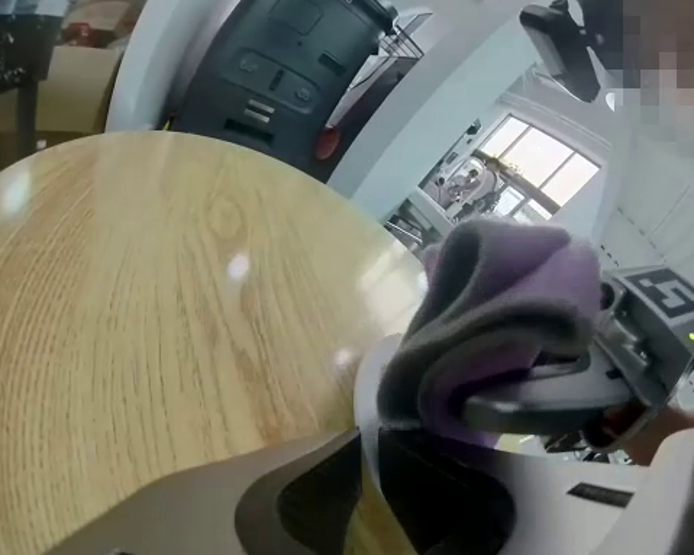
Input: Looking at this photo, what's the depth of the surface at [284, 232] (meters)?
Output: Approximately 0.205 m.
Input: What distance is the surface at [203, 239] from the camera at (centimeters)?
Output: Roughly 14.0 cm.
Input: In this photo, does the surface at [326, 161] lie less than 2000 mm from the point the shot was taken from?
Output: yes
